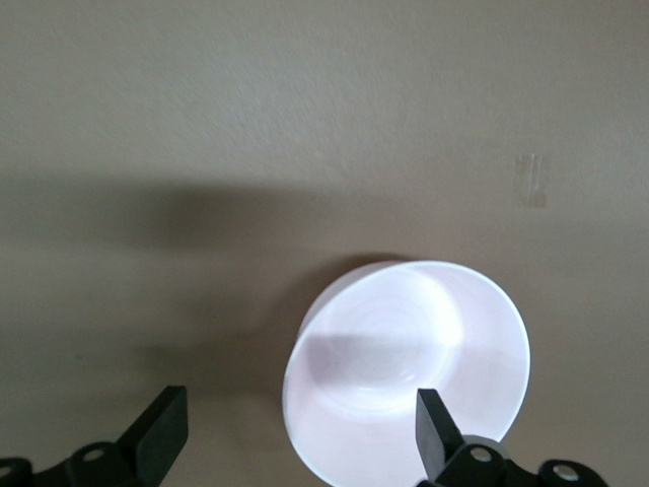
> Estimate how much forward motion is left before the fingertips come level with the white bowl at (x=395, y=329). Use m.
0.060 m
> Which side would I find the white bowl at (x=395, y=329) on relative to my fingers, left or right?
right
